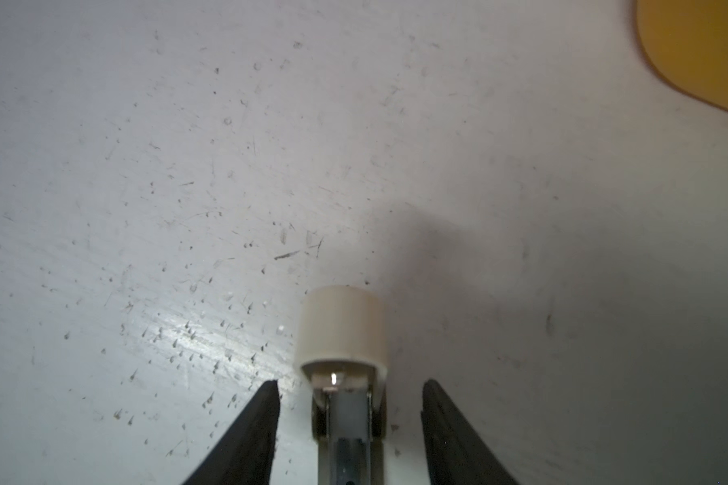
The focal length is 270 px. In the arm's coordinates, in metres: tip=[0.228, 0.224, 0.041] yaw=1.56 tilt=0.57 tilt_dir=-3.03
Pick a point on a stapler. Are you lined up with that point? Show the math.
Stapler: pixel (342, 327)
Going straight down, the gripper lands at: (349, 386)
Error right in the image ≈ 0.002 m
Error up in the image ≈ 0.029 m
Image right, in the arm's axes = (cos(yaw), sin(yaw)) = (cos(1.56), sin(1.56)) = (0.011, 1.000)
Image up, in the arm's axes = (-sin(yaw), cos(yaw)) = (-1.000, 0.011)
Move = error right * image right + error up * image up = 0.002 * (0.011, 1.000) + 0.029 * (-1.000, 0.011) = (-0.029, 0.002) m
New position = tip + move = (0.228, 0.224) + (-0.029, 0.002) = (0.199, 0.226) m
Length of the move = sqrt((-0.029)^2 + 0.002^2) = 0.029 m
Lined up (within 0.02 m)? 0.029 >= 0.02, so no
